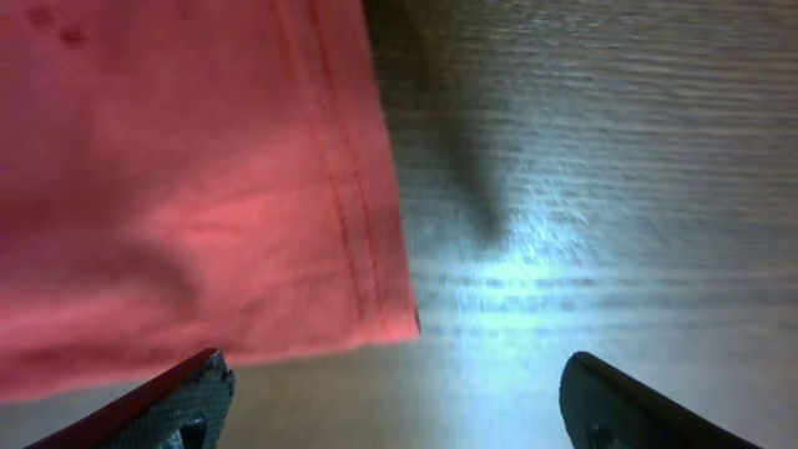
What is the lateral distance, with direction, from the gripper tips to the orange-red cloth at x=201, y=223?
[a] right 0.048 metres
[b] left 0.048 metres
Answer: b
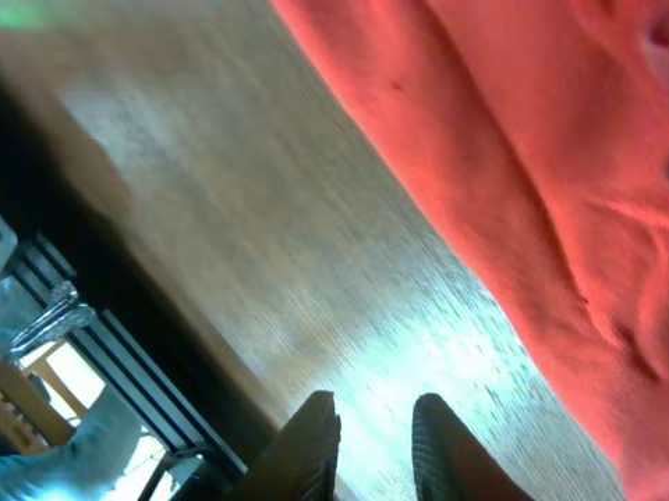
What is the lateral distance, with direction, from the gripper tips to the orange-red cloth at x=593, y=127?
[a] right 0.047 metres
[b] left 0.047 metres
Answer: a
